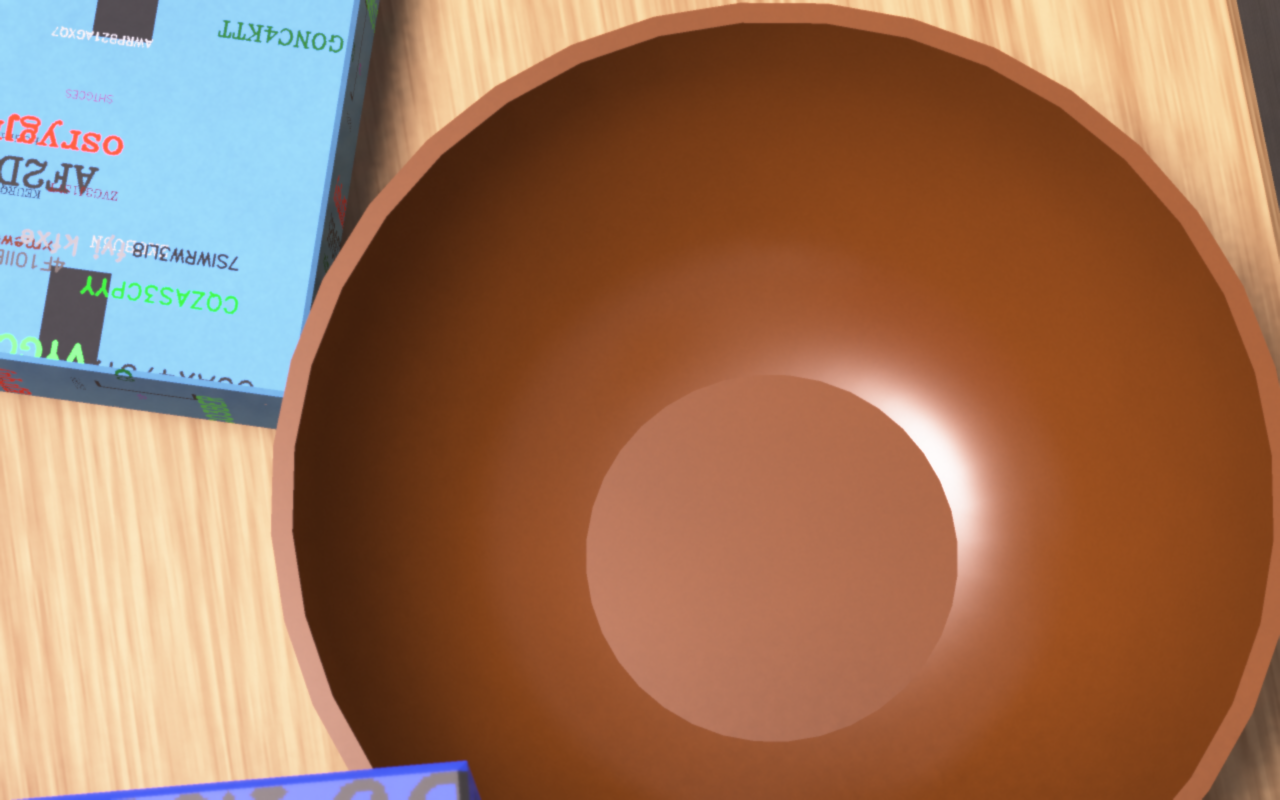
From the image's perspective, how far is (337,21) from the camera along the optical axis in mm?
627

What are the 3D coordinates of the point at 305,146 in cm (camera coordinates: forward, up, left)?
(62.3, 3.8, 5.0)

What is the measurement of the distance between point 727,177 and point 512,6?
0.172 ft

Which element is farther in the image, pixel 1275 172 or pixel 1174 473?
pixel 1275 172

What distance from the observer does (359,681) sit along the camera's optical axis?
59.4cm

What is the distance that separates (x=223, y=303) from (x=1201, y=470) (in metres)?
0.15

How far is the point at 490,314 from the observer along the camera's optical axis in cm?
62.5

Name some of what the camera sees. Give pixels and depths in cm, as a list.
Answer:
- bowl (782, 436): 63.9 cm

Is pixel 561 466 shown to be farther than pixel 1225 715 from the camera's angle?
Yes

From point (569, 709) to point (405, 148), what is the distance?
93 mm

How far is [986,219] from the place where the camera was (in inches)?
24.56

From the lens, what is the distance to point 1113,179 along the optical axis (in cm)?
60.0

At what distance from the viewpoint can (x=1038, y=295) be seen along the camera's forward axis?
626 mm

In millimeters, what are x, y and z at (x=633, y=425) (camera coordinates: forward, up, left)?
(639, -4, 1)

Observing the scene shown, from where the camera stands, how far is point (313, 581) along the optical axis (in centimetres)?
58.9

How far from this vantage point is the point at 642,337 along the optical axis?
0.64m

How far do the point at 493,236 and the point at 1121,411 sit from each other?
97mm

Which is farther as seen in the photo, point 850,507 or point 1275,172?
point 1275,172
